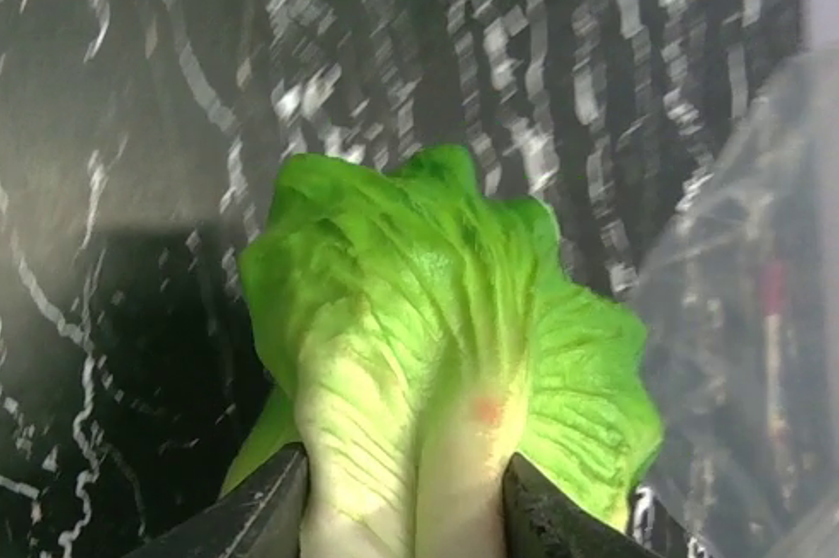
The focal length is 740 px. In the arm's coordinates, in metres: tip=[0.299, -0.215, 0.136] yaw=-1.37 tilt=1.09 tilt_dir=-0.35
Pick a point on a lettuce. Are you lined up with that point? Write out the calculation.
Lettuce: pixel (450, 362)
Spot straight below the gripper: (404, 470)
Gap right in the picture ≈ 0.007 m
Gap up in the picture ≈ 0.022 m
Picture right, in the arm's axes = (cos(yaw), sin(yaw)) = (cos(-1.37), sin(-1.37)) = (0.199, -0.980)
Picture up, in the arm's axes = (-sin(yaw), cos(yaw)) = (0.980, 0.199)
Move = gap right × picture right + gap up × picture up = 0.007 × (0.199, -0.980) + 0.022 × (0.980, 0.199) = (0.023, -0.002) m
Goal = tip + move = (0.299, -0.215) + (0.023, -0.002) = (0.322, -0.217) m
Length of the move = √(0.023² + (-0.002)²) = 0.023 m
Lined up (within 0.02 m)? 0.023 ≥ 0.02, so no
